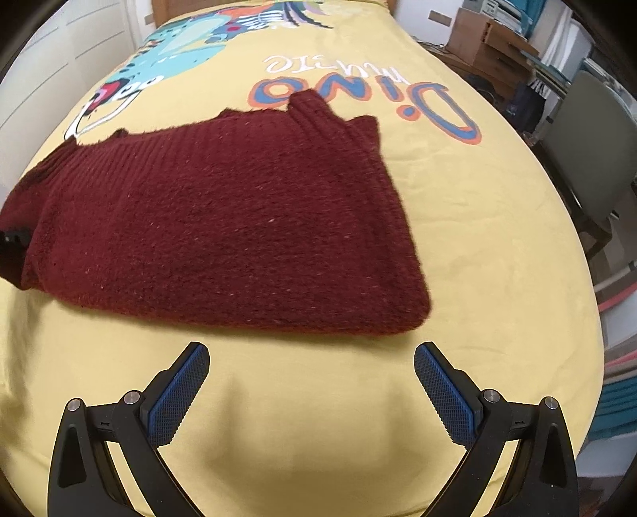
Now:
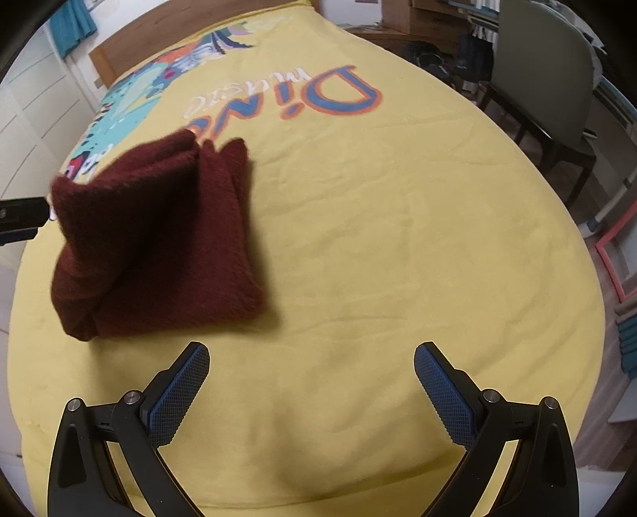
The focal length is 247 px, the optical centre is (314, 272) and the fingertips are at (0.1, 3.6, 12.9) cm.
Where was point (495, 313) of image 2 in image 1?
[553, 359]
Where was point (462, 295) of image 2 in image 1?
[538, 340]
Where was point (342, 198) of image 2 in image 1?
[468, 227]
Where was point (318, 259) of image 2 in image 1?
[451, 284]
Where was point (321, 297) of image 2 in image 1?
[452, 323]
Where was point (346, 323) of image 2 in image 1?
[468, 351]
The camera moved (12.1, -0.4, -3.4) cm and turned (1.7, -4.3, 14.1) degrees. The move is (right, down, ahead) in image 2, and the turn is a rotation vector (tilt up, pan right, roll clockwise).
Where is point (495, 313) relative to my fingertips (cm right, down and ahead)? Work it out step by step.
In image 1: (553, 359)
Lens distortion: too large to triangulate
Depth ≈ 16.4 cm
Right of the camera ≈ 15.1 cm
Down from the camera ≈ 3.4 cm
Offset = (right, down, depth) - fingertips = (15.1, 3.4, 16.4) - (0.1, 3.6, 12.9) = (15.0, -0.2, 3.5) cm
Between the fingers? no
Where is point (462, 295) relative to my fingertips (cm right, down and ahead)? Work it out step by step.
In image 1: (538, 340)
Lens distortion: too large to triangulate
Depth ≈ 17.5 cm
Right of the camera ≈ 12.0 cm
Down from the camera ≈ 1.9 cm
Offset = (right, down, depth) - fingertips = (12.0, 1.9, 17.5) - (0.1, 3.6, 12.9) = (11.9, -1.7, 4.6) cm
Between the fingers? no
